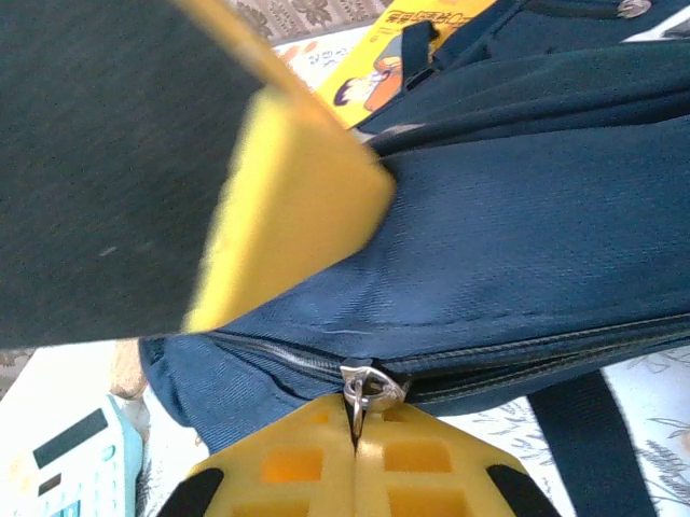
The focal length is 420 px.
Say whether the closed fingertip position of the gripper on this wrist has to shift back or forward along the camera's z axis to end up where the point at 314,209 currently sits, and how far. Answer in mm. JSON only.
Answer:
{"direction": "back", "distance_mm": 34}

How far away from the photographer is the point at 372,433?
0.242 ft

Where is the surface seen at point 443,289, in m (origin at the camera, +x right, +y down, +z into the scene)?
(0.018, 0.006, 0.078)

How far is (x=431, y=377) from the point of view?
8.8cm

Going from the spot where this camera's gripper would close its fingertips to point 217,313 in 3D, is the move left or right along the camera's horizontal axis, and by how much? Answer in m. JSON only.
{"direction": "left", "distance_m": 0.019}

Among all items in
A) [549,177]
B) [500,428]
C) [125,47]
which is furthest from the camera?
[500,428]

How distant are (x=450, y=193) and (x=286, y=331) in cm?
5.1

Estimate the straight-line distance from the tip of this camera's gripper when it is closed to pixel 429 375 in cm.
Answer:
2.1

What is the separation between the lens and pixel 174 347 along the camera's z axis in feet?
0.47

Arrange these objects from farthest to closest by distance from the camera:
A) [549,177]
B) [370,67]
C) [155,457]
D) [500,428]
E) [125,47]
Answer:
[370,67], [155,457], [500,428], [549,177], [125,47]

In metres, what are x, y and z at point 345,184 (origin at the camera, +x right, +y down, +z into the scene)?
(0.000, -0.011, 0.061)

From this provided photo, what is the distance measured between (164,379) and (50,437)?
0.33m

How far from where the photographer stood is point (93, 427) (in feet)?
1.17

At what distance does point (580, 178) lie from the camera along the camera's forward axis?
0.240 feet

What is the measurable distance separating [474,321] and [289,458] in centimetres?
4.1

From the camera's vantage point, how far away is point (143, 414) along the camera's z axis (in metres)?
0.38

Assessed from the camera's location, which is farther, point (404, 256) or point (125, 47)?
point (404, 256)

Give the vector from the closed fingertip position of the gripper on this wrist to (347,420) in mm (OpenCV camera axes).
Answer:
(-1, -5, -14)

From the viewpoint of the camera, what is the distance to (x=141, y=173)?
45mm

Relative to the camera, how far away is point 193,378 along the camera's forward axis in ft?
0.45

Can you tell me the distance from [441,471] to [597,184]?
2.20 inches

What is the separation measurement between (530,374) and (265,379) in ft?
0.23

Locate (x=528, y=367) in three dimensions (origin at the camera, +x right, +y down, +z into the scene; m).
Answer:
(0.037, 0.022, 0.086)

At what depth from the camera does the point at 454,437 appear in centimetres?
7.2

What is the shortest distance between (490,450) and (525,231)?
3.7 centimetres

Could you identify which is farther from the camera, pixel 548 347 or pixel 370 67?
pixel 370 67
